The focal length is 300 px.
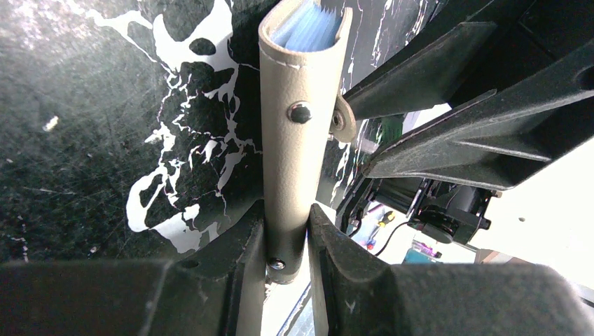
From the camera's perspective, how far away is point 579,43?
0.393 feet

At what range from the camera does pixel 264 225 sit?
4.92 inches

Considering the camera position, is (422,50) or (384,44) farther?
(384,44)

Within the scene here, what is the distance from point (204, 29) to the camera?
3.33 inches

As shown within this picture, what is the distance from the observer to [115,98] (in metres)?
0.071

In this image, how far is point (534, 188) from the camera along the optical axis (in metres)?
0.351

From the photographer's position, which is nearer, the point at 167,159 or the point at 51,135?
the point at 51,135

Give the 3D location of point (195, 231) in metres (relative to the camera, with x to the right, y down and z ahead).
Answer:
(-0.039, 0.024, 0.121)

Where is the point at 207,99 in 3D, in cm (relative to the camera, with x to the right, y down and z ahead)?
(-2.7, -2.3, 9.7)

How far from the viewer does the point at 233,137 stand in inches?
4.62

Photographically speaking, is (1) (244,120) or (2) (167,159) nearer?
(2) (167,159)

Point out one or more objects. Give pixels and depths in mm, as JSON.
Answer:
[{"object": "holder", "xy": [298, 140], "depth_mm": 85}]

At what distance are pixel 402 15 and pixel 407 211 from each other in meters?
0.253

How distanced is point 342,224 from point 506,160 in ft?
0.841

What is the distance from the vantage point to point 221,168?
0.119 metres

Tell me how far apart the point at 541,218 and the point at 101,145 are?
0.435m

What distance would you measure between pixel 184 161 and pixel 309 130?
44mm

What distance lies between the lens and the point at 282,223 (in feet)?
0.366
